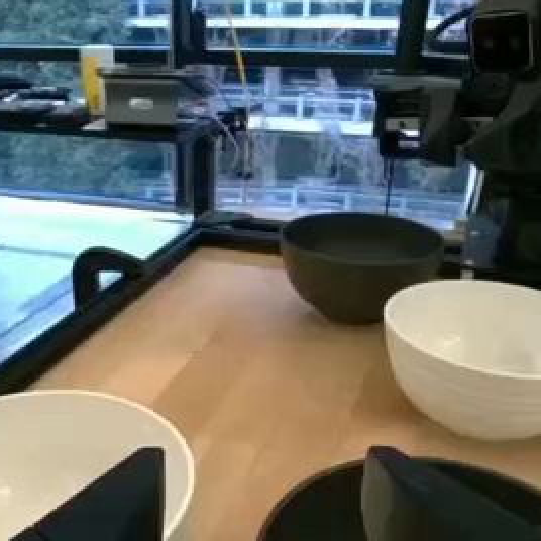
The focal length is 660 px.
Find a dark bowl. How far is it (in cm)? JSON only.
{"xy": [366, 241], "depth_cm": 70.6}
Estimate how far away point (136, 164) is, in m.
3.542
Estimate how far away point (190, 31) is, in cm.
308.1
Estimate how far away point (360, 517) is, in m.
0.328
